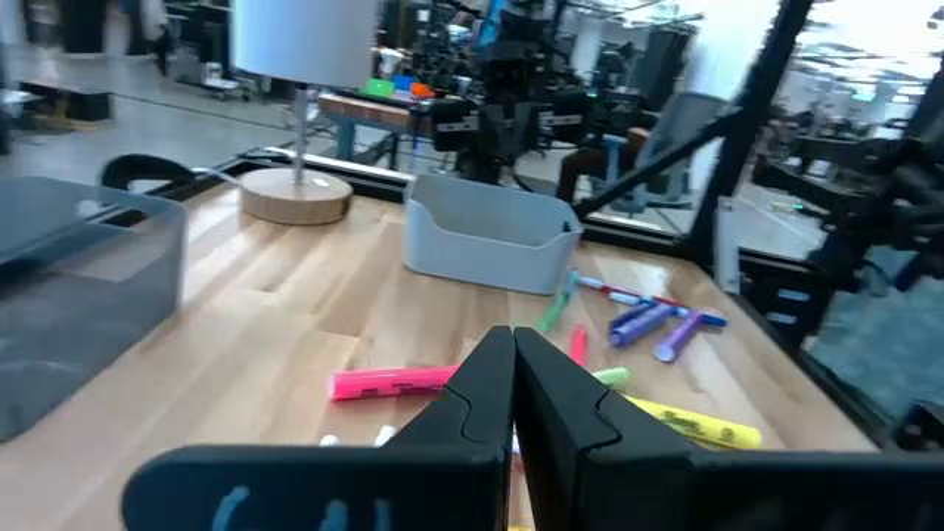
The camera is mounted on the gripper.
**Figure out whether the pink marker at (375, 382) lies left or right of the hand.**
left

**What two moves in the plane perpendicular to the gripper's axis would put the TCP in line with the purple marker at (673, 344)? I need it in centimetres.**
right by 18.4 centimetres, down by 17.5 centimetres

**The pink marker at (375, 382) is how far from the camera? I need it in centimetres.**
33.4 centimetres

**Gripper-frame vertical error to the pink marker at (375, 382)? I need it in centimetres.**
down by 13.3 centimetres

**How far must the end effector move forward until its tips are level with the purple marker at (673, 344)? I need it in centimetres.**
32.3 centimetres

